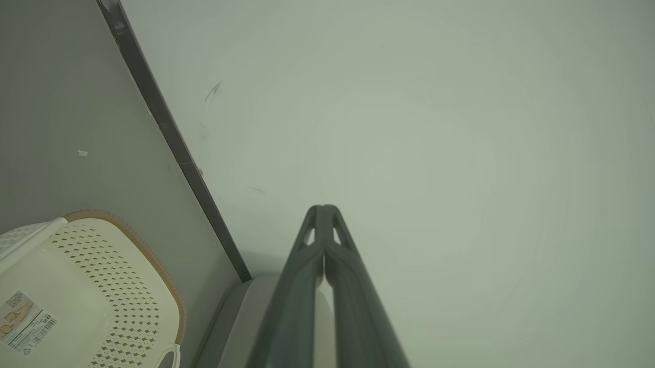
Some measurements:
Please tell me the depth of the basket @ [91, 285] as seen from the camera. 37.9 centimeters
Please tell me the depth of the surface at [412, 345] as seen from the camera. 101.1 centimeters
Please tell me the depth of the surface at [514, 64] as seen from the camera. 40.6 centimeters
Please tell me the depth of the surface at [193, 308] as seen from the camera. 64.7 centimeters
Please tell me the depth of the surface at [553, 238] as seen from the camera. 58.7 centimeters
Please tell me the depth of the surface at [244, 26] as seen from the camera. 44.0 centimeters
